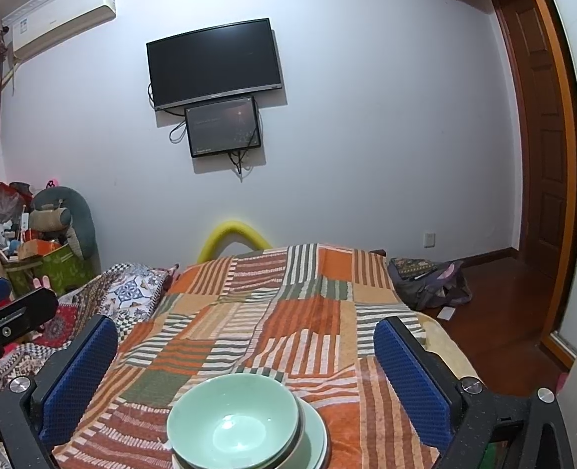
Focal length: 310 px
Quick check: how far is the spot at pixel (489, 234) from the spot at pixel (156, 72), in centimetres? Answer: Best guess: 248.8 cm.
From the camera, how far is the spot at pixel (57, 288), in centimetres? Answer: I'd estimate 136.1 cm.
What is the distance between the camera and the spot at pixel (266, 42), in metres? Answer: 1.476 m from the camera.
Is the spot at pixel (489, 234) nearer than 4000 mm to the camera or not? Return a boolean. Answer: True
